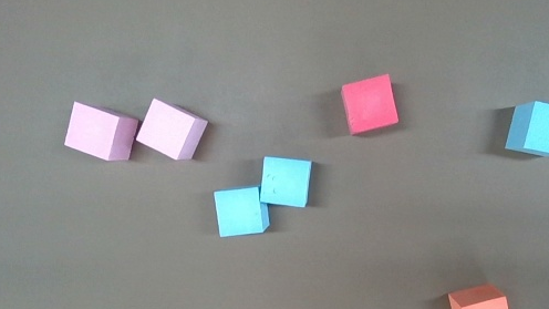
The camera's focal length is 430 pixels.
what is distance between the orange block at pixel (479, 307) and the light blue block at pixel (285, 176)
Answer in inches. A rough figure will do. 12 in.
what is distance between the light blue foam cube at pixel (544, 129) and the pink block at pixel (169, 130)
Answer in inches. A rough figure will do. 19 in.
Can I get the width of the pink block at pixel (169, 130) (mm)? 73 mm.
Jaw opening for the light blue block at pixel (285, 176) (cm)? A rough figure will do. 6 cm.
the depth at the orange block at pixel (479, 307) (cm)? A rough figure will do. 58 cm.
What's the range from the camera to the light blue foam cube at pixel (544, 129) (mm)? 537 mm.
